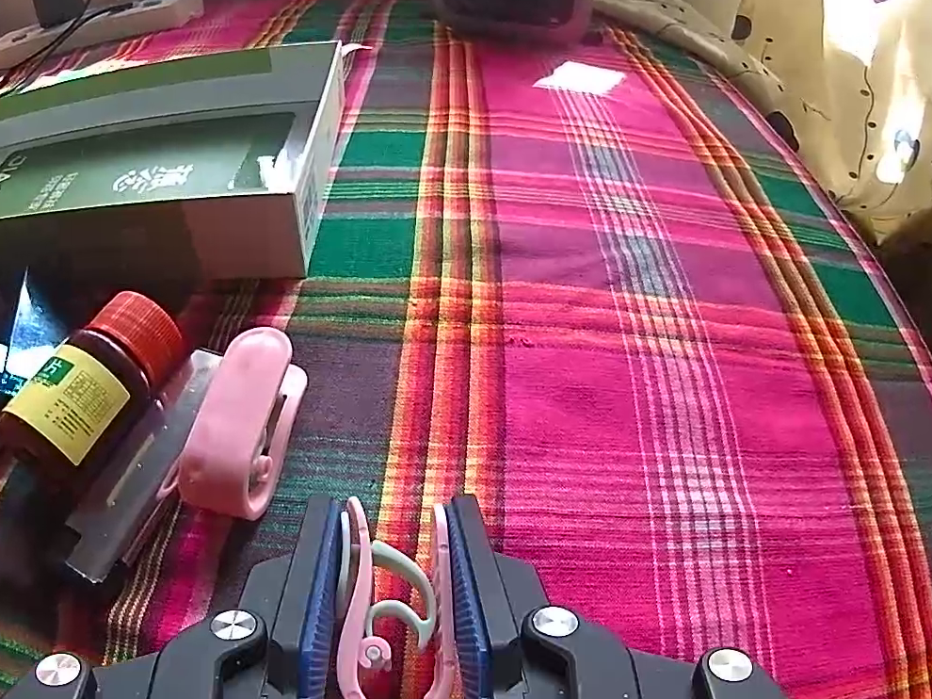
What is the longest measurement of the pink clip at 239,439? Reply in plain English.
End to end, the pink clip at 239,439 spans about 0.048 meters.
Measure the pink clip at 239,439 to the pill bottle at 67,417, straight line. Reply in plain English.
The straight-line distance between the pink clip at 239,439 and the pill bottle at 67,417 is 0.046 meters.
